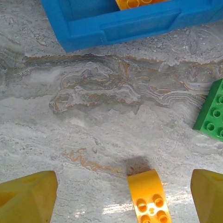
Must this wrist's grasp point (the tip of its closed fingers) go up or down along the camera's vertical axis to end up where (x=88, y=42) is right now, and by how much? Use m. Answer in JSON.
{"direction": "up", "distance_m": 0.100}

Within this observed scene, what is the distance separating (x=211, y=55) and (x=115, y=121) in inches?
5.50

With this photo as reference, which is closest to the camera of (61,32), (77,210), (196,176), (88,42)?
(196,176)

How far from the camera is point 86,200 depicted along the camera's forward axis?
209 millimetres

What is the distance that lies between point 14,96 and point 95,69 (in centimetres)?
9.9

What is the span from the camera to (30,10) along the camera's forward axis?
0.218 metres

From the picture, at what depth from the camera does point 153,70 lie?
0.213 m

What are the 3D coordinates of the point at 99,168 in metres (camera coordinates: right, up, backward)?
(-0.013, -0.065, -0.210)

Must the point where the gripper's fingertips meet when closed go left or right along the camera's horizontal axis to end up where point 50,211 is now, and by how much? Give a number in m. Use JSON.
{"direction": "left", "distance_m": 0.035}

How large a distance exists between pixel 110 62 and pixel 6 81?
0.122 m

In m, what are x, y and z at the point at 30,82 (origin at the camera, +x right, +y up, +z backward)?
(-0.093, 0.034, -0.215)

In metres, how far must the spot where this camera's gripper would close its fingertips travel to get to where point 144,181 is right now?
0.094

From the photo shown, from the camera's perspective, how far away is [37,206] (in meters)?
0.076

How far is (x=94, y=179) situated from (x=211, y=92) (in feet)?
0.552

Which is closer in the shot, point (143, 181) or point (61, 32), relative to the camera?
point (61, 32)

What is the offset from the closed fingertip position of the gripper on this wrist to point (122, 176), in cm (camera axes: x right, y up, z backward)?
(0.7, -3.9, -11.6)

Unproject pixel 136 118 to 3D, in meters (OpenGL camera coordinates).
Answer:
(0.029, -0.008, -0.211)

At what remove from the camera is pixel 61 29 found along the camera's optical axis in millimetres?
150

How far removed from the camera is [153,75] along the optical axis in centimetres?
21.3

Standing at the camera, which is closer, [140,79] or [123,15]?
[123,15]

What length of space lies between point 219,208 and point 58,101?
7.31 inches

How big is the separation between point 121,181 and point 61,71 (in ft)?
0.472

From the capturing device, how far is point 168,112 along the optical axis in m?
0.211

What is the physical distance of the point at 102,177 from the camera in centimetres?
20.9

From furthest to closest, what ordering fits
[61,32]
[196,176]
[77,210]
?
[77,210] → [61,32] → [196,176]

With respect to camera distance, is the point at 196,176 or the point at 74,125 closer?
the point at 196,176

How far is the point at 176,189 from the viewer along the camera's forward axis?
0.207 m
